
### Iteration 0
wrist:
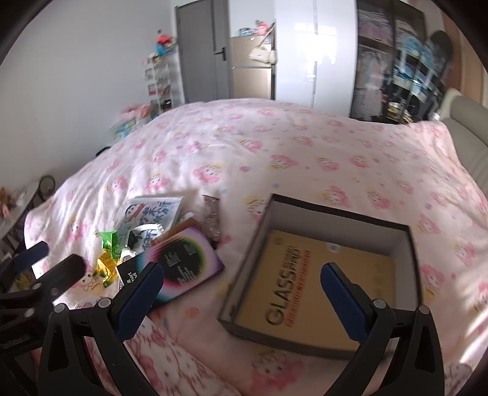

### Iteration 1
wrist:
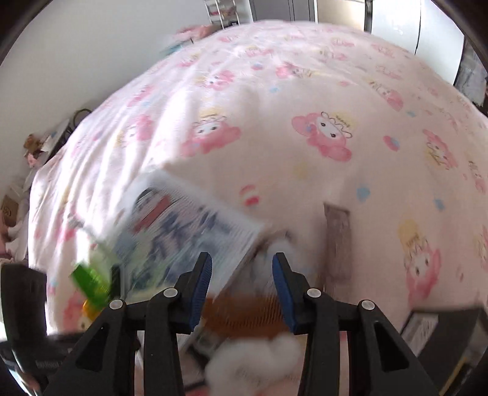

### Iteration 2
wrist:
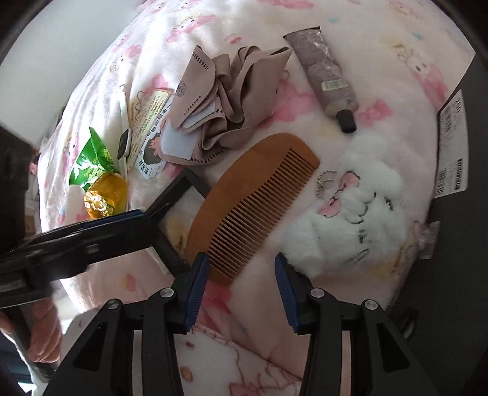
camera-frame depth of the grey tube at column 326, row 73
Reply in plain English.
From the viewpoint of this photo, the grey tube at column 326, row 73 is 11.5 centimeters away.

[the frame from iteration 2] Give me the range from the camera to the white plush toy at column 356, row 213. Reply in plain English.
The range from the camera to the white plush toy at column 356, row 213 is 8.6 centimeters.

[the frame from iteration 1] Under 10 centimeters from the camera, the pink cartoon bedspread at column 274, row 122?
No.

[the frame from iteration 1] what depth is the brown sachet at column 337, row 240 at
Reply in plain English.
The camera sees the brown sachet at column 337, row 240 at a depth of 15.0 centimeters.

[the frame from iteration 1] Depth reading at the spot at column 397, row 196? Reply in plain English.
The spot at column 397, row 196 lies at roughly 15.3 centimeters from the camera.

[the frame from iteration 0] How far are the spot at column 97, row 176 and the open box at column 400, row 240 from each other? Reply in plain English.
Measured point to point, the spot at column 97, row 176 and the open box at column 400, row 240 are 92.2 centimeters apart.

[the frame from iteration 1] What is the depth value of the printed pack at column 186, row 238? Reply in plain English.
In camera coordinates, the printed pack at column 186, row 238 has a depth of 17.1 centimeters.

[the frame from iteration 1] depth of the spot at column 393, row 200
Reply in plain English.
The spot at column 393, row 200 appears at a camera distance of 15.3 centimeters.

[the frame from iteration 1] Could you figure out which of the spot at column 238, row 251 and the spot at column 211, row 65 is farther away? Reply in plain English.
Given the spot at column 238, row 251 and the spot at column 211, row 65, the farther one from the lens is the spot at column 211, row 65.

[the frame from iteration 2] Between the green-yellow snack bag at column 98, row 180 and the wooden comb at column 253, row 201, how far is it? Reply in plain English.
The direct distance between the wooden comb at column 253, row 201 and the green-yellow snack bag at column 98, row 180 works out to 18.1 centimeters.

